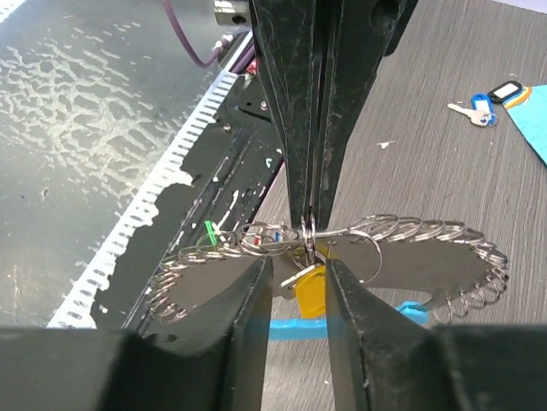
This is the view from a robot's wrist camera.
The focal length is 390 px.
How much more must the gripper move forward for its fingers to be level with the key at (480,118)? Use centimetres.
31.9 cm.
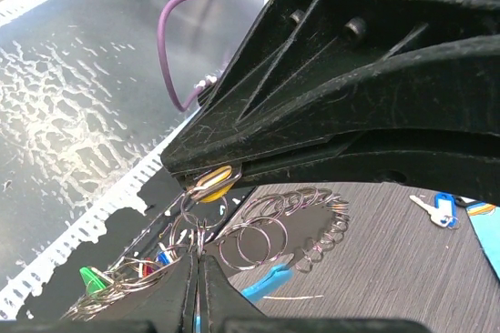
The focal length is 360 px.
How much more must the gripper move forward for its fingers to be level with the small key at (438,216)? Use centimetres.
19.6 cm.
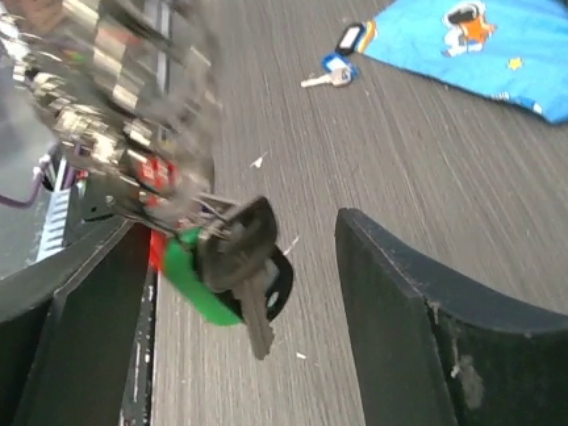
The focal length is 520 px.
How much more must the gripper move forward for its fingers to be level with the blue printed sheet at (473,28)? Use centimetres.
33.8 cm.
